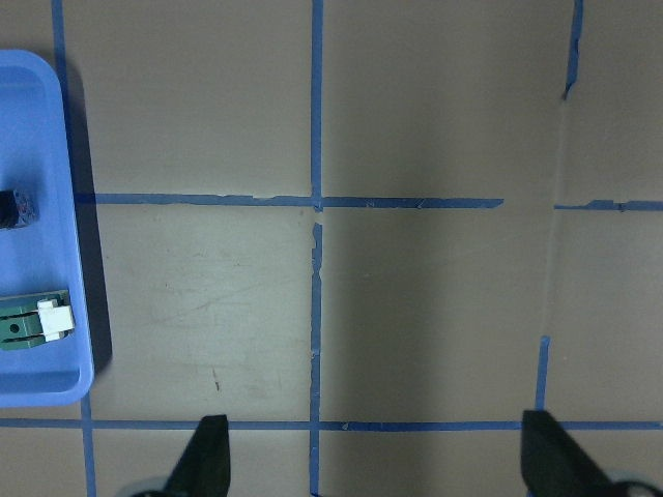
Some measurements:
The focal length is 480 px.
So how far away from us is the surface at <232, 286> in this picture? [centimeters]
Roughly 48.6 cm from the viewpoint.
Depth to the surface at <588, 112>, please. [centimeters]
The surface at <588, 112> sits about 46.5 cm away.
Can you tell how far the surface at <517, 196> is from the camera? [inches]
That's 18.8 in.
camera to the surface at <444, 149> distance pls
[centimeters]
The surface at <444, 149> sits about 46.8 cm away.
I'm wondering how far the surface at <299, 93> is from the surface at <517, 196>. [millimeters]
Around 235 mm.
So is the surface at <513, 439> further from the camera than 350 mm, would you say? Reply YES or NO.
YES.
